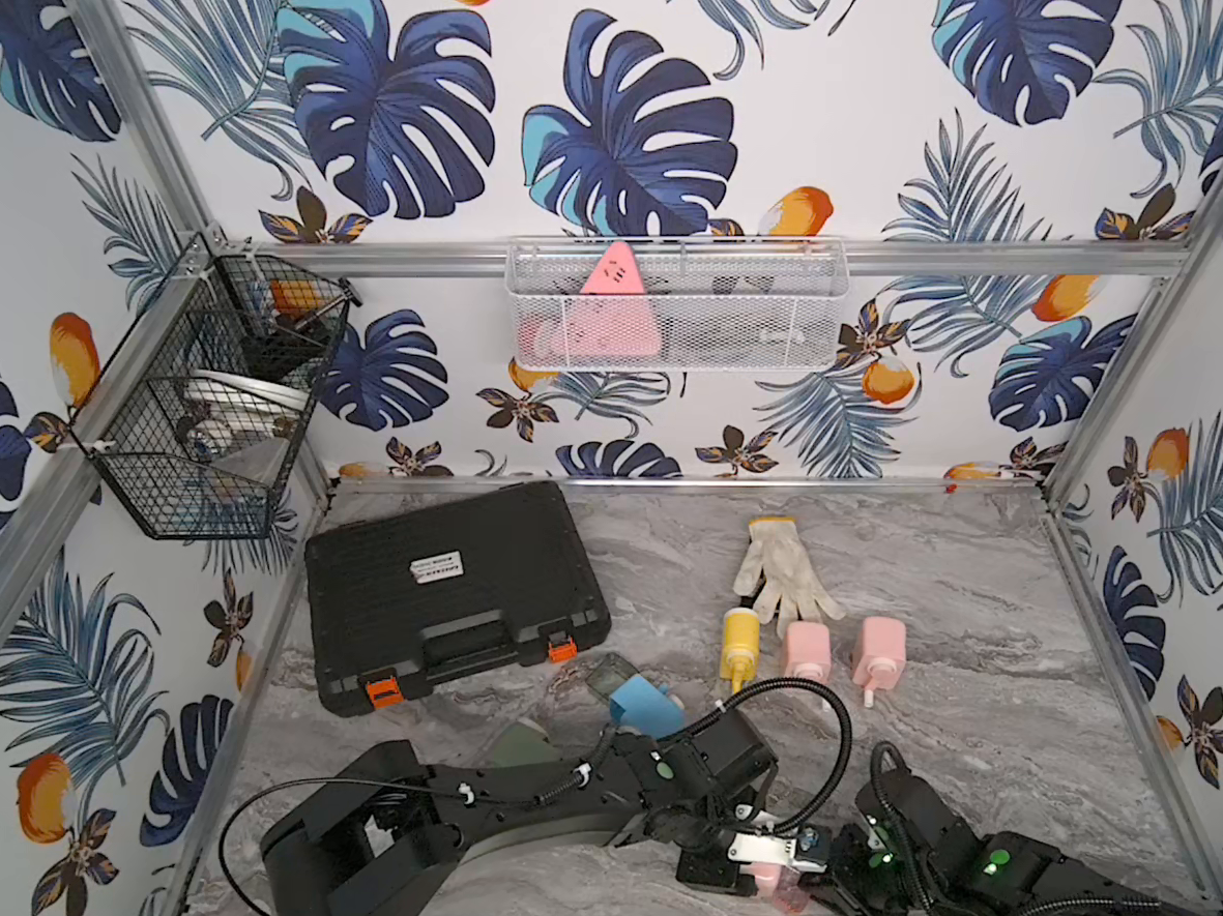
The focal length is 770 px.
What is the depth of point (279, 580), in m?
1.170
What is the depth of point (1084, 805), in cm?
90.9
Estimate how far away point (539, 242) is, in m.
0.943
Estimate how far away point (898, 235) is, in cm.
94.7
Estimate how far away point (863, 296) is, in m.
1.026
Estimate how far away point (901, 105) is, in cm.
83.3
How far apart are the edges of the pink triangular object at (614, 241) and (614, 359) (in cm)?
13.6
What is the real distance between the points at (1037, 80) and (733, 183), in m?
0.328
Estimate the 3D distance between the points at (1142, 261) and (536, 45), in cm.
76.0
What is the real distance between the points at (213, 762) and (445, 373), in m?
0.609
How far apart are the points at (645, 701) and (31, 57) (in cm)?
86.9
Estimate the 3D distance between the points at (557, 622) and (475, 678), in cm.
13.6
